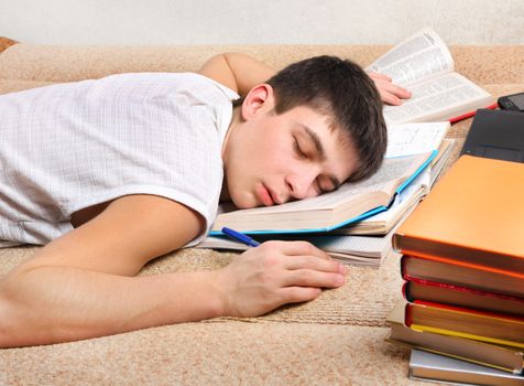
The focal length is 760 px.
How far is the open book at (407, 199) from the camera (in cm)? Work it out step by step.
Edge pixels: (342, 234), (455, 138)
Real span across the line of sight ≈ 24.0 cm
Span in pixels = √((455 − 342)² + (234 − 138)²) = 148 px
Distance from the camera = focal length × real span / span in pixels = 760 × 24.0 / 148 = 123.2 cm
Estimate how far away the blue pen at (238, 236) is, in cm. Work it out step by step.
Edge pixels: (221, 229), (259, 245)
Real span across the line of sight ≈ 6.4 cm
Span in pixels = √((259 − 221)² + (245 − 229)²) = 41 px
Distance from the camera = focal length × real span / span in pixels = 760 × 6.4 / 41 = 118.6 cm
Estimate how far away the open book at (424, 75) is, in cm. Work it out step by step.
Edge pixels: (387, 122), (478, 85)
Real span across the line of sight ≈ 23.0 cm
Span in pixels = √((478 − 387)² + (122 − 85)²) = 98 px
Distance from the camera = focal length × real span / span in pixels = 760 × 23.0 / 98 = 178.4 cm
